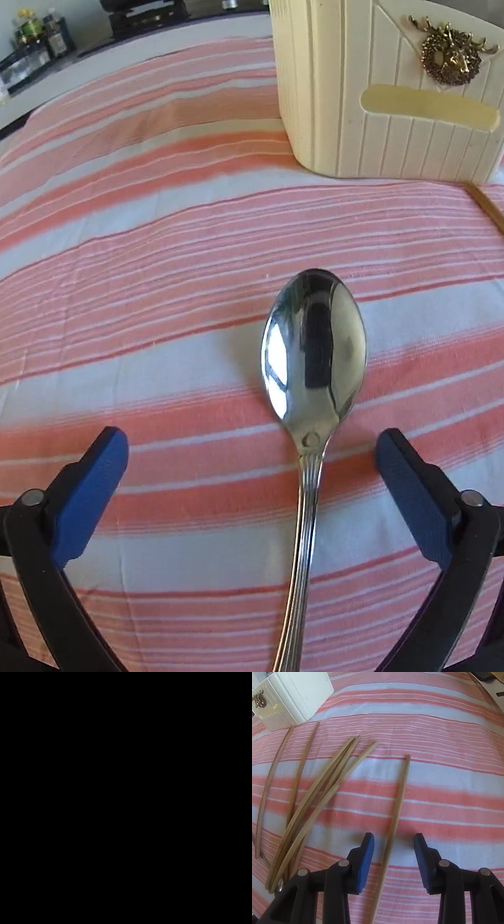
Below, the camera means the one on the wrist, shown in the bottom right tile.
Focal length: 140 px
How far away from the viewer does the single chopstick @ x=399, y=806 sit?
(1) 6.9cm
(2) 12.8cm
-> 2
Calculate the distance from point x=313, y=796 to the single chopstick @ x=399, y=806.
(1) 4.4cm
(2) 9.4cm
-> 2
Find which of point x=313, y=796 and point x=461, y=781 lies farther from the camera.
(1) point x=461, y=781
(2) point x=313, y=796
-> 2
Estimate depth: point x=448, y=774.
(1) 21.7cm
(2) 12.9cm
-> 2
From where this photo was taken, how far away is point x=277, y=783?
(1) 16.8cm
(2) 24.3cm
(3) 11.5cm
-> 1
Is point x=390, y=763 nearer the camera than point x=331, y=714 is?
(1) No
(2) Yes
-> 2
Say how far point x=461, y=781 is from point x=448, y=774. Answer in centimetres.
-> 1.5cm
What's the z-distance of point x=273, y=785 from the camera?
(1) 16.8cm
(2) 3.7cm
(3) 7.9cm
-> 1
